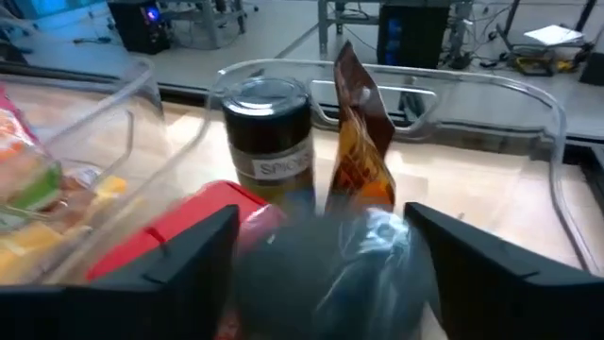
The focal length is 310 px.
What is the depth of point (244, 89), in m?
0.153
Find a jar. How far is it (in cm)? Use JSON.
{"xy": [269, 132], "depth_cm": 13.9}
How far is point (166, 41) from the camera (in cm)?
335.5
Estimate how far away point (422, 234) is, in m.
0.099
